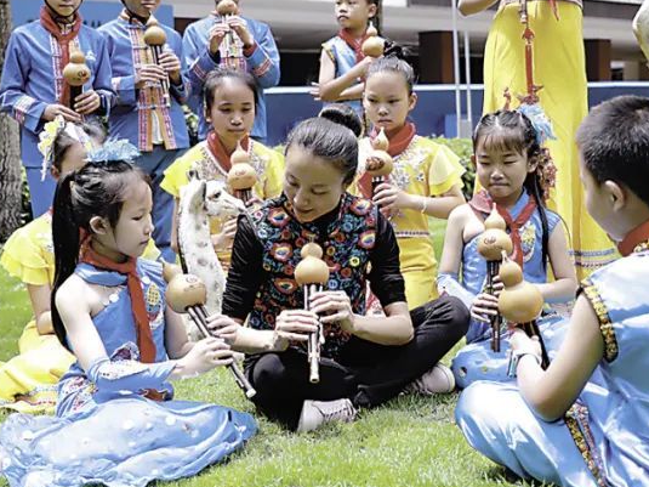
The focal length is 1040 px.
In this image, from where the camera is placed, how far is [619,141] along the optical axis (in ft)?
8.66

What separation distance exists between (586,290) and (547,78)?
2187mm

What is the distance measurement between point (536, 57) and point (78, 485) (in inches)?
107

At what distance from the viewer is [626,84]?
17.8 metres

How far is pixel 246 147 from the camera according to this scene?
4862 mm

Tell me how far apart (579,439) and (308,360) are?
1098mm

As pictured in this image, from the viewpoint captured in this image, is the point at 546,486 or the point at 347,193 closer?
the point at 546,486

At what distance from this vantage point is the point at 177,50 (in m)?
6.21

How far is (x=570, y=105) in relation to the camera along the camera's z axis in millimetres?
4680

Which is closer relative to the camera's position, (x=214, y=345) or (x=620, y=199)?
(x=620, y=199)

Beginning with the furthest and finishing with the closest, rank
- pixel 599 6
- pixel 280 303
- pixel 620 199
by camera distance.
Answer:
1. pixel 599 6
2. pixel 280 303
3. pixel 620 199

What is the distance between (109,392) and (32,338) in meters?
1.74

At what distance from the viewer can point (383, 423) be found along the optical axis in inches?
148

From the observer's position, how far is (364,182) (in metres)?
4.63

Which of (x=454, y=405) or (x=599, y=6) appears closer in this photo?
(x=454, y=405)

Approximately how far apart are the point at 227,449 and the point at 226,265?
5.03 feet

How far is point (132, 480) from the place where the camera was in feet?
10.6

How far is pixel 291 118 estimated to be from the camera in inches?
549

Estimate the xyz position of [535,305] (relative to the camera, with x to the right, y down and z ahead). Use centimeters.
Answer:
(57, 17, 279)

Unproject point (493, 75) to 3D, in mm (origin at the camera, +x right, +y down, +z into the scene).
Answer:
(784, -778, 4781)

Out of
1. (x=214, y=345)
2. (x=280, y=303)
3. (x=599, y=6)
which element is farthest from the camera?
(x=599, y=6)

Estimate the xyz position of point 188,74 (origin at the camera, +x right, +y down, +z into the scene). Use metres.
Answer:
(-0.78, -0.97, 5.92)

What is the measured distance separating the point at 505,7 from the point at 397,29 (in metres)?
15.1
